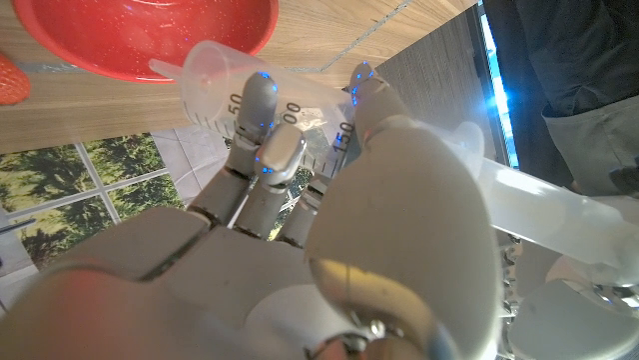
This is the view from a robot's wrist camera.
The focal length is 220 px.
camera to the red bowl at <150, 40> distance pls
Tell me briefly.
It's about 0.212m away.

What's the depth to the spot at pixel <104, 167>? Tell me briefly.
The spot at pixel <104, 167> sits about 0.441m away.

Estimate how far from the lens the spot at pixel <507, 136> is. Tell me briefly.
I'd say 1.464m.

Please estimate how far the spot at pixel <416, 73> lies from the red bowl at <150, 40>. Tell me briefly.
I get 1.796m.

What depth does the camera see the spot at pixel <59, 200> at? Tell me briefly.
It's about 0.397m away.

how far away is the spot at pixel <419, 87> from the camera in this shot
Tell me briefly.
Approximately 1.656m.

Could you estimate how much farther the spot at pixel <416, 73> is from the camera than the spot at pixel <363, 51>? Tell me briefly.
Around 1.152m deeper.

